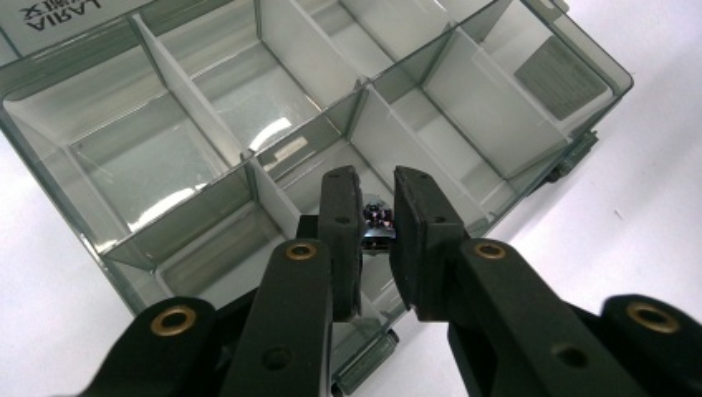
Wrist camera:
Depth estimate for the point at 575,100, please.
16.9cm
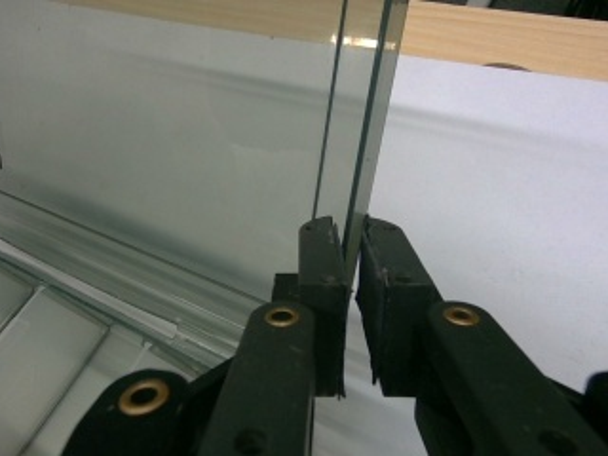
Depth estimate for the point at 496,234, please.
16.9cm
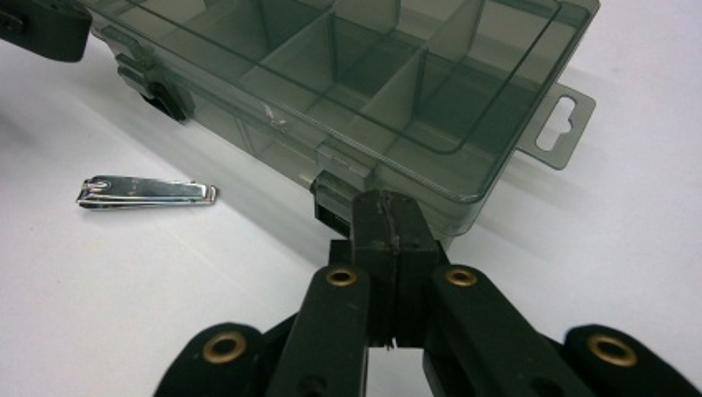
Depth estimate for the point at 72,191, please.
16.3cm
